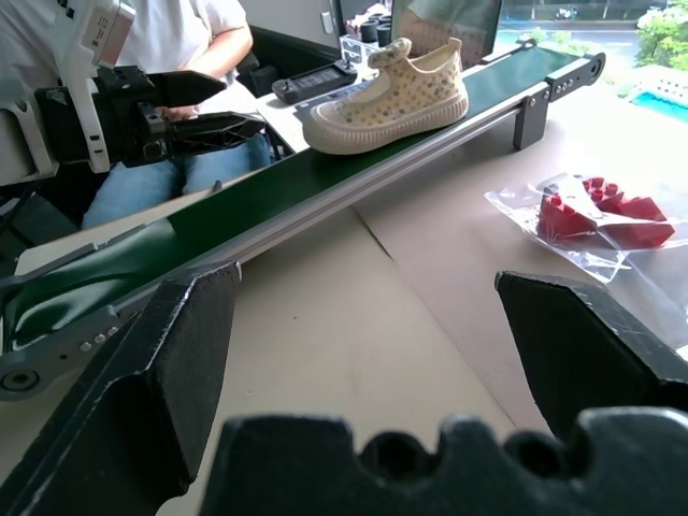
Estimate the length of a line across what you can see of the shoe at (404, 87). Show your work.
Real size: about 13.2 cm
Edges: (304, 120), (461, 69)
Apparent size = sqrt((461 - 304)^2 + (120 - 69)^2) = 165 px
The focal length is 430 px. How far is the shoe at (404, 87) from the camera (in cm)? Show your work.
Distance = focal length * real size / apparent size = 430 * 13.2 / 165 = 34.4 cm
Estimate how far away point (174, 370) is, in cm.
6.3
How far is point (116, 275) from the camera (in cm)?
33.1
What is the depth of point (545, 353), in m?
0.081
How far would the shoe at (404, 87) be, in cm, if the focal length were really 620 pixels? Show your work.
Distance = focal length * real size / apparent size = 620 * 13.2 / 165 = 49.6 cm
